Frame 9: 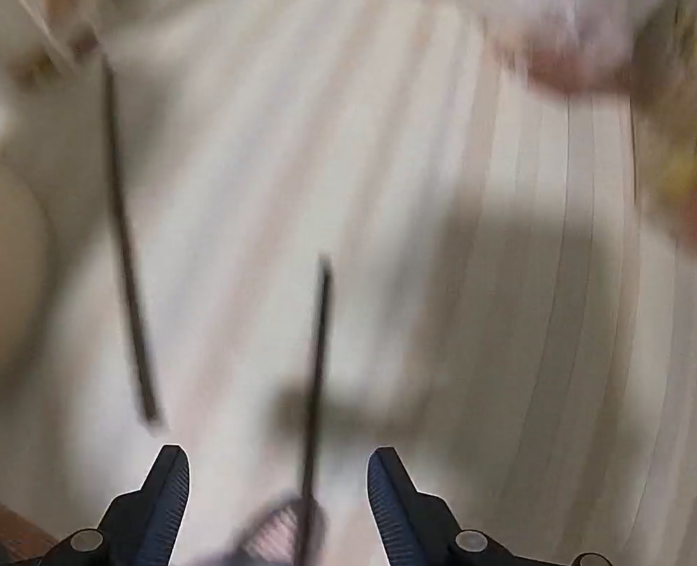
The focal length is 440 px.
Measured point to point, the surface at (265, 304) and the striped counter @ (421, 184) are three inches apart.
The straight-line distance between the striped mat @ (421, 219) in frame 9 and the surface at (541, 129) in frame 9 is three inches.
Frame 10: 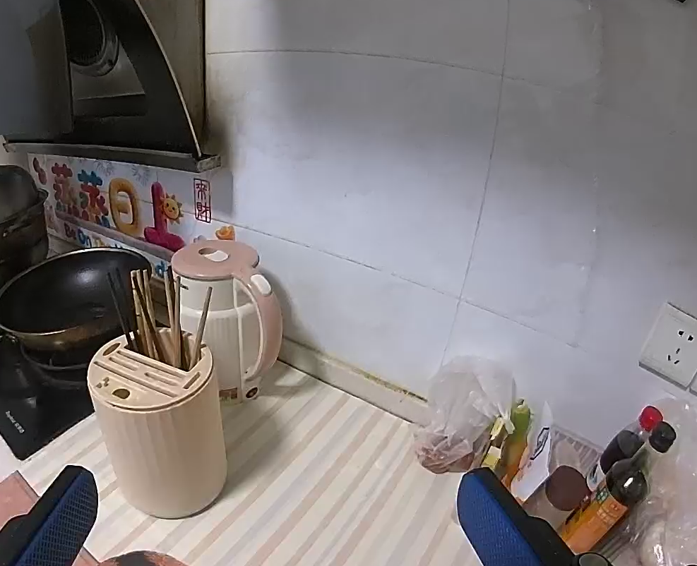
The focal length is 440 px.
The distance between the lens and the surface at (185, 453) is seventeen inches.
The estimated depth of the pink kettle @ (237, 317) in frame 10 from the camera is twenty-four inches.
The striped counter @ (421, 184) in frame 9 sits seven inches from the camera.
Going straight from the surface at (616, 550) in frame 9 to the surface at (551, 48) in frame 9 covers ten inches.
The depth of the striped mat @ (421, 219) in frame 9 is seven inches.
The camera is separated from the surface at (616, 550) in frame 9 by five inches.
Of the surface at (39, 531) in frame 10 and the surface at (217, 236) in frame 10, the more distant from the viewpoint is the surface at (217, 236) in frame 10.
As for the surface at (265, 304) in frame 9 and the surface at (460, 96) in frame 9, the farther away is the surface at (460, 96) in frame 9.
